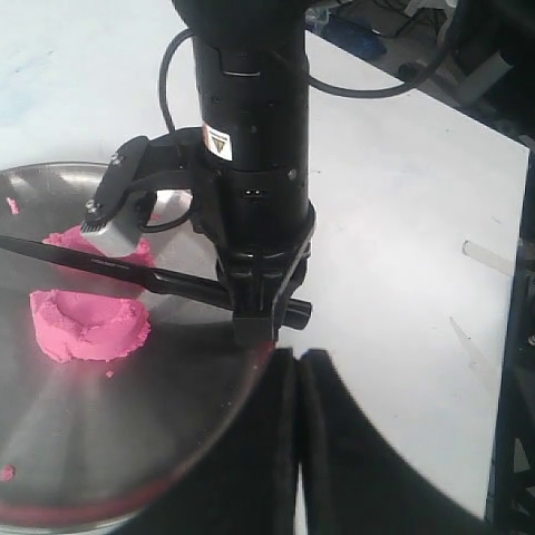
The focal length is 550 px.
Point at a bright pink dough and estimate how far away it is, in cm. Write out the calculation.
Pixel: (78, 326)
Edge pixels: (89, 295), (92, 359)
Size in the image = √((92 − 89)² + (359 − 295)²) = 64 px
Physical size ≈ 4.0 cm
Distance from the camera = focal length × physical size ÷ size in the image = 550 × 4.0 ÷ 64 = 34.4 cm
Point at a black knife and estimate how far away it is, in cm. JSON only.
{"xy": [161, 281], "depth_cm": 35.3}
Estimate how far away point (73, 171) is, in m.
0.432
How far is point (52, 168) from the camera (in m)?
0.427
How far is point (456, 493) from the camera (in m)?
0.385
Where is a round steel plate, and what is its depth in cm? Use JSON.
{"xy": [96, 445], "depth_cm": 32.9}
